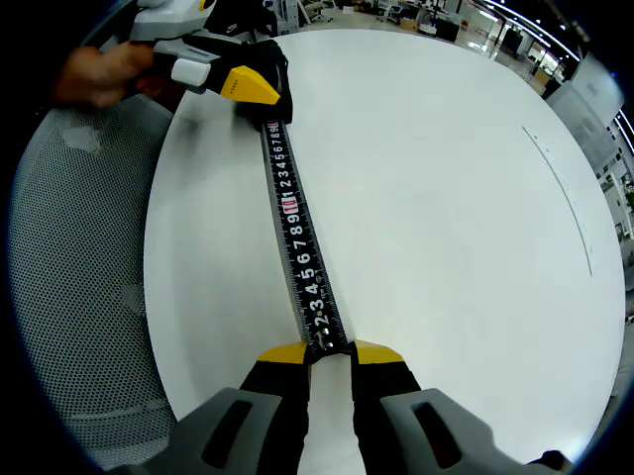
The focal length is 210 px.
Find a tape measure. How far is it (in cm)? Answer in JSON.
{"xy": [307, 276], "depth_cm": 12.8}
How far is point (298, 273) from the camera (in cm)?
12.8
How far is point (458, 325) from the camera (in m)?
0.127
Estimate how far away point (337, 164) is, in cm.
16.9
